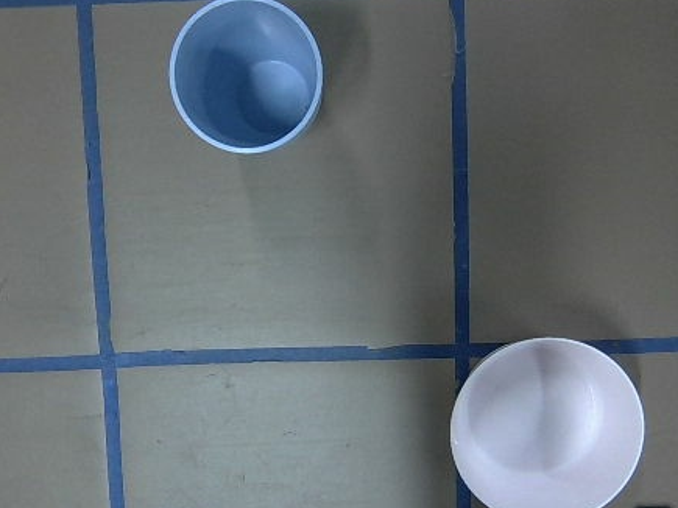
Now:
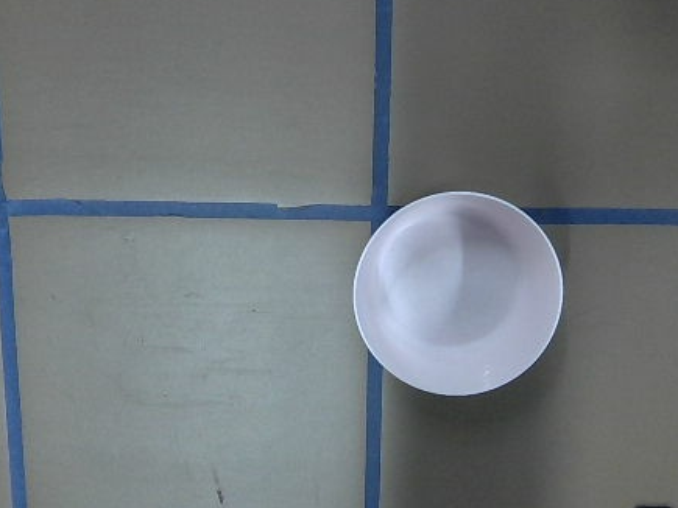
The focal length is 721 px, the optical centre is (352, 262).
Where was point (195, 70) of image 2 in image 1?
[290, 229]
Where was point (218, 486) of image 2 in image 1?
out of view
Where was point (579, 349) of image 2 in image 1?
[654, 469]
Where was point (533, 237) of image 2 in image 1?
[612, 374]
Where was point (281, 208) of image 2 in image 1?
[371, 349]
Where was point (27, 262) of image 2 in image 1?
[133, 410]
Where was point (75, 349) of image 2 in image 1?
[179, 490]
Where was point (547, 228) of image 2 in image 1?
[621, 359]
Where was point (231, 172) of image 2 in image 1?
[324, 319]
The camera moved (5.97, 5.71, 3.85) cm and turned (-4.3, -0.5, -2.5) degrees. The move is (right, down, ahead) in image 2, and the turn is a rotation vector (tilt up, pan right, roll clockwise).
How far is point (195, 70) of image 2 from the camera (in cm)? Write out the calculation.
Match in image 1: (290, 229)
Lens distortion: small
Corrected for the turn = (290, 229) rotated by (4.3, 0.5, 2.5) degrees = (299, 172)
Shift in x = 299 − 195 = 104 px
Pixels from centre = 299 − 352 = -53 px
Depth = (focal length × move right − pixels from centre × move ahead) ÷ shift = (721 × 5.97 − (-53) × 3.85) ÷ 104 = (4304.37 − (-204.05)) ÷ 104 = 4508.42 ÷ 104 = 43.4 cm
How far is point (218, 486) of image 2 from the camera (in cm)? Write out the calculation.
Match in image 1: out of view, so can't triangulate
Estimated depth ≈ 48.6 cm
